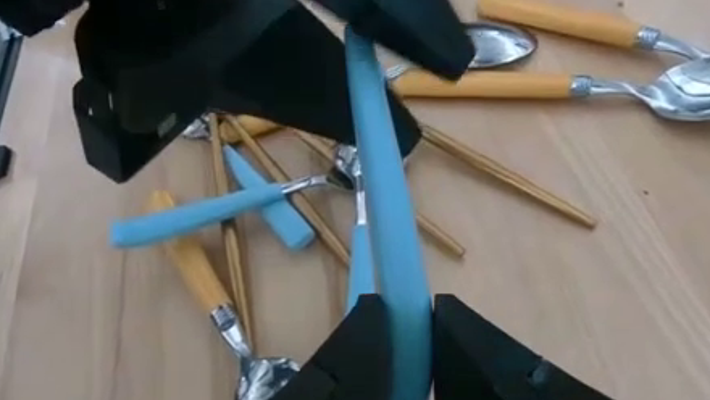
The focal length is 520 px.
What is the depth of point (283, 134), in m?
0.304
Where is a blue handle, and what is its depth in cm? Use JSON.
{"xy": [137, 231], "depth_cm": 25.6}
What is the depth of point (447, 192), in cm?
25.8
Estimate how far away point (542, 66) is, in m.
0.285
